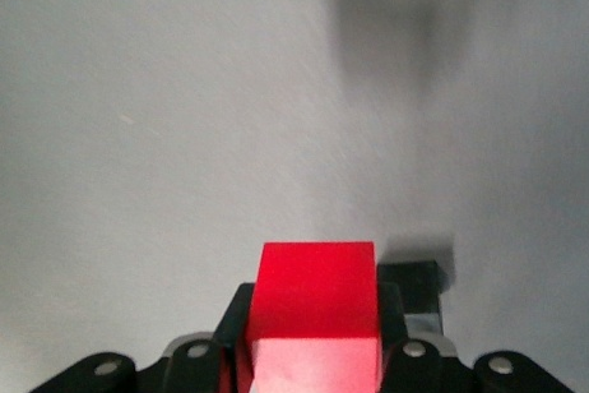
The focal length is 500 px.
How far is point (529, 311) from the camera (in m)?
0.29
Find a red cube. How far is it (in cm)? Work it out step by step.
Position in the image: (312, 333)
Endpoints: (249, 324), (378, 324)
Apparent span = 378 - 249 = 129 px
Actual span ~ 3.4 cm
Depth = focal length * actual span / apparent span = 500 * 3.4 / 129 = 13.2 cm
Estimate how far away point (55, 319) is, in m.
0.33
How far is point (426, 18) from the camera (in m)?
0.19
